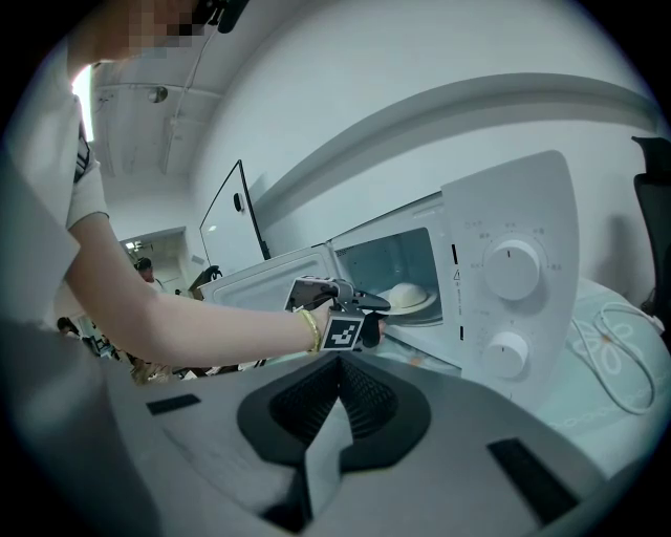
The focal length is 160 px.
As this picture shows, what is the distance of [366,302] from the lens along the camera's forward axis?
283 millimetres

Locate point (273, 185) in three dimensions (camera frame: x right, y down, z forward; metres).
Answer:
(-0.415, -0.552, 0.922)

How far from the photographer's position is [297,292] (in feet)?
0.902

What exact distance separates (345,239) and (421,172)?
1.953ft

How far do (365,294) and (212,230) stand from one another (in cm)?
165.9

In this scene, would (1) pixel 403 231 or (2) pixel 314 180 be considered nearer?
(1) pixel 403 231

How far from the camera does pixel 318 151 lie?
71.0 centimetres

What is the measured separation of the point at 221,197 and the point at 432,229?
4.709 feet

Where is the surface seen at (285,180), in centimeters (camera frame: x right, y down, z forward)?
(-32.7, -56.8, 91.1)

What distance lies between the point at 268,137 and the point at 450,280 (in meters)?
1.269

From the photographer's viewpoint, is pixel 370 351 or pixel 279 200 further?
pixel 279 200

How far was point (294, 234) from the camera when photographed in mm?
1141

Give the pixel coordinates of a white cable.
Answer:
(605,364)

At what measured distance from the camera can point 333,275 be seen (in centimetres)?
44.1

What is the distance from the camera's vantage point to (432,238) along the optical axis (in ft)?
0.561

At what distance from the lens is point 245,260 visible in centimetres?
104.7

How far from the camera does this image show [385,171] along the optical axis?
2.306 ft

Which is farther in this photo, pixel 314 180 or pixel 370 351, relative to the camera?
pixel 314 180
